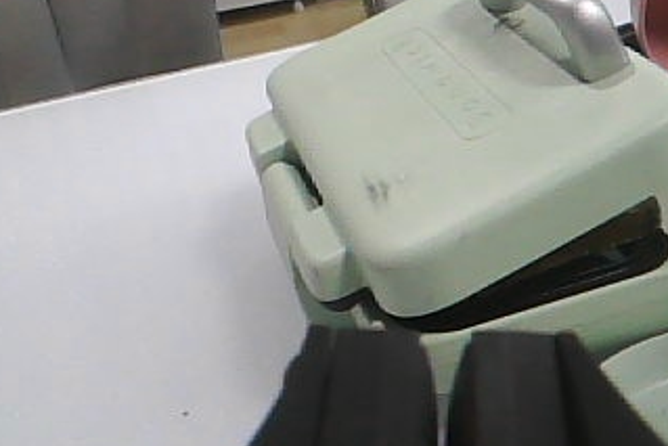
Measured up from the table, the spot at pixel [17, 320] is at 0.000 meters.
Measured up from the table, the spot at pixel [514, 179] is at 0.115 meters.
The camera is 0.319 meters above the table.
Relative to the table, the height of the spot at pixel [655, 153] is 0.118 meters.
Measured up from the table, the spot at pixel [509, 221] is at 0.103 meters.
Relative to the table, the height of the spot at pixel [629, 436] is 0.254 meters.
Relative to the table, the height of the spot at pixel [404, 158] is 0.108 meters.
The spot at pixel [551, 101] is 0.128 meters above the table.
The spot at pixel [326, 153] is 0.100 meters above the table.
